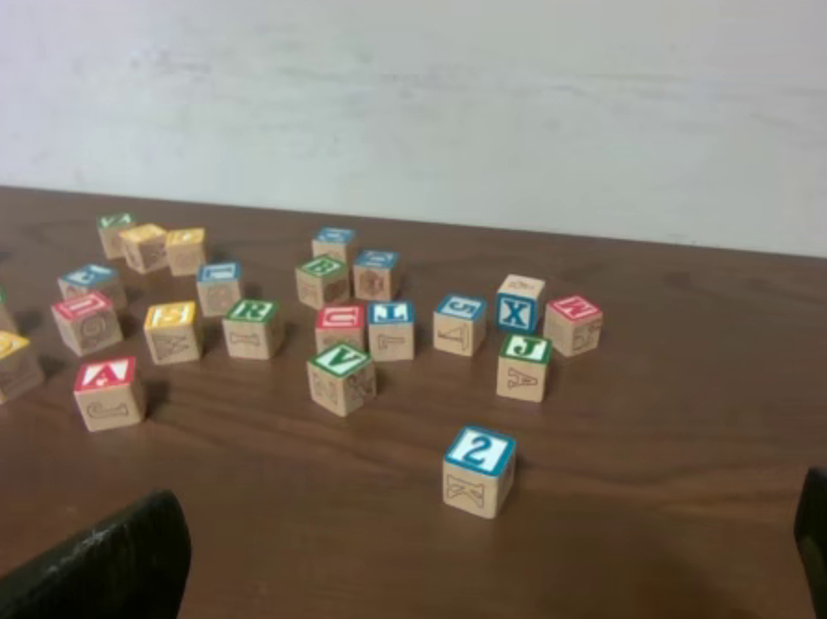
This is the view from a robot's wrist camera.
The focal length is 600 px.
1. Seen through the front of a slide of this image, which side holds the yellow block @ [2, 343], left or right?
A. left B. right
A
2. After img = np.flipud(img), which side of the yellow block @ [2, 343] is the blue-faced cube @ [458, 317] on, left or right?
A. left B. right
B
